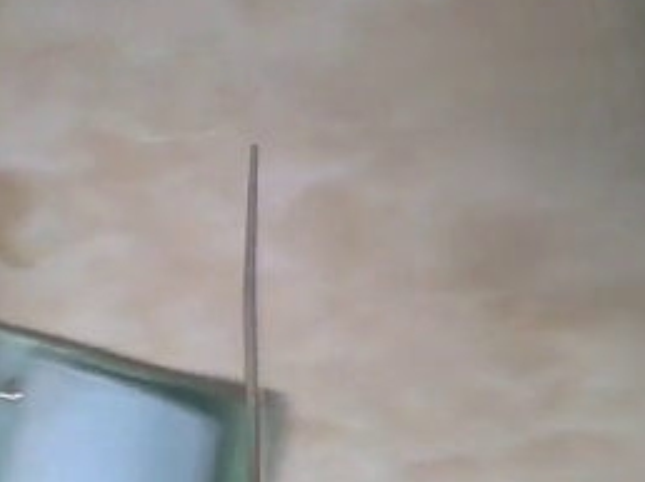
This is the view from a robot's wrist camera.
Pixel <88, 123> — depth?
27.5 centimetres.
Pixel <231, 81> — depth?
26.5 centimetres.
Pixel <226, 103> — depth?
26.5 centimetres.
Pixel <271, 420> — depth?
25.4 centimetres.
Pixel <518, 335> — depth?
24.0 centimetres.
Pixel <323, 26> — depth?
26.0 centimetres.
